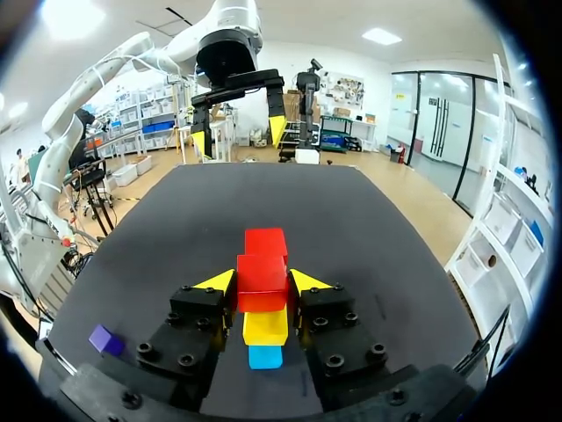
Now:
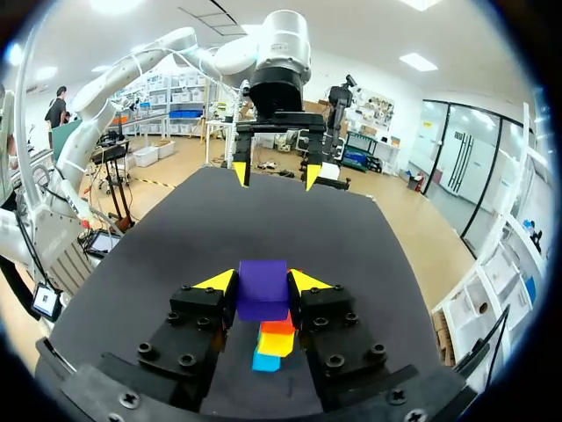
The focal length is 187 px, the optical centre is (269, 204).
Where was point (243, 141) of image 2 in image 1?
[200, 112]
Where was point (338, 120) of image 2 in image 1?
[309, 105]
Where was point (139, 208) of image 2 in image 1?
hidden
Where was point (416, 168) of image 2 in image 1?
[396, 141]
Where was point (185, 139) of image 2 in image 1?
[162, 151]
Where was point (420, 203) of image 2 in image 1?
[405, 174]
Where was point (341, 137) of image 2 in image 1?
[315, 122]
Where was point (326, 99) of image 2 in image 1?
[294, 87]
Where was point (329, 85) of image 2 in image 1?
[296, 73]
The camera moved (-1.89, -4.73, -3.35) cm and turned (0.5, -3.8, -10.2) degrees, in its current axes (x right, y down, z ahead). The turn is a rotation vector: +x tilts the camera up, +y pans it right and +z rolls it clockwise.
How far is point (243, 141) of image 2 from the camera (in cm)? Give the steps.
Match in image 1: (200, 112)
Lens distortion: too large to triangulate
Depth by eye ~ 27.0 cm
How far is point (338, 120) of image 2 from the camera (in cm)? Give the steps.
Match in image 1: (309, 105)
Lens distortion: too large to triangulate
Depth by eye ~ 209.1 cm
